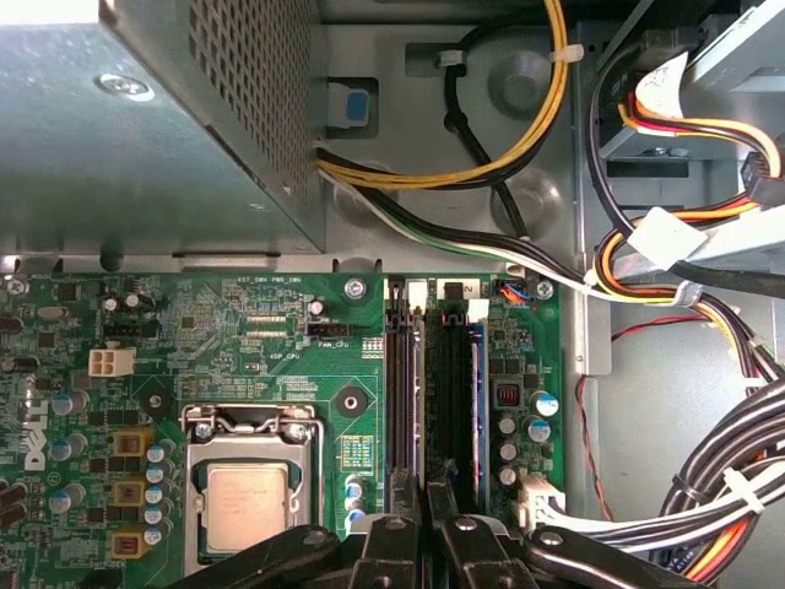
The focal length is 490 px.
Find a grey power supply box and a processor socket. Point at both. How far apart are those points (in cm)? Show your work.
Grey power supply box: at (161, 124), depth ≈ 7.2 cm
Processor socket: at (252, 496), depth ≈ 17.8 cm
Gap in the image plane ≈ 10.0 cm
Depth gap = 17.8 − 7.2 = 10.6 cm
Straight-line distance = √(gap in the image plane² + depth gap²) = √(10.0² + 10.6²) = 14.6 cm
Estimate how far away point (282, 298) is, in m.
0.188
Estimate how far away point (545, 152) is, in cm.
19.9
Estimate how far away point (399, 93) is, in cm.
20.3
